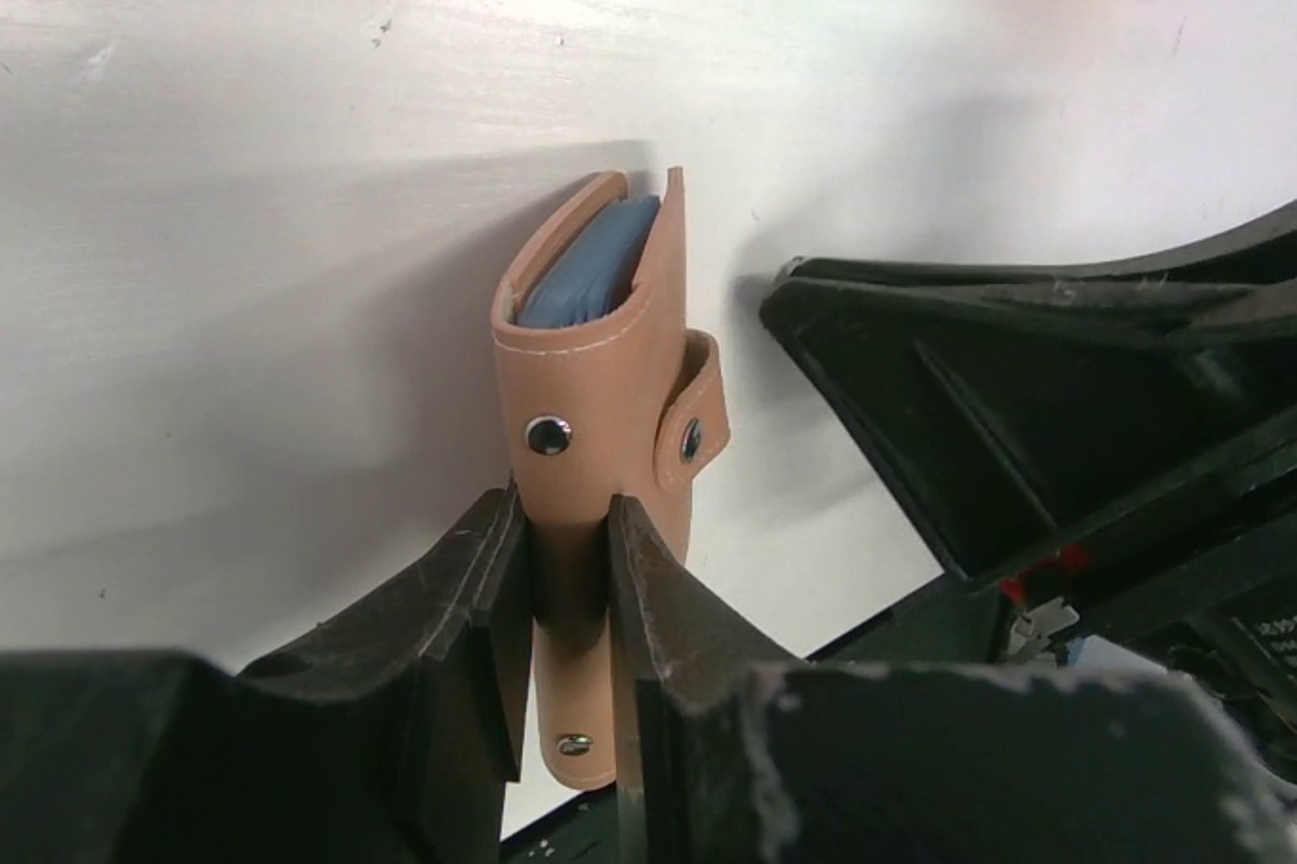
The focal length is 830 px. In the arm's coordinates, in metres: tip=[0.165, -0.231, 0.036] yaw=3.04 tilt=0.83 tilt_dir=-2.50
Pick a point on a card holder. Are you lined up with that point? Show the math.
Card holder: at (609, 378)
Spot straight below the gripper: (478, 452)
Offset right in the picture: about -0.008 m (as if seen from straight overhead; perspective puts the point's pixel right of the landing spot)
Offset up in the picture: about 0.032 m
Picture right, in the arm's axes = (cos(yaw), sin(yaw)) = (cos(3.04), sin(3.04)) = (-0.995, 0.101)
Picture up, in the arm's axes = (-sin(yaw), cos(yaw)) = (-0.101, -0.995)
Move = offset right * picture right + offset up * picture up = -0.008 * (-0.995, 0.101) + 0.032 * (-0.101, -0.995) = (0.005, -0.033) m
New position = tip + move = (0.165, -0.231) + (0.005, -0.033) = (0.170, -0.264) m
Distance to move = sqrt(0.005^2 + (-0.033)^2) = 0.033 m
Lined up (within 0.02 m)? 0.033 >= 0.02, so no
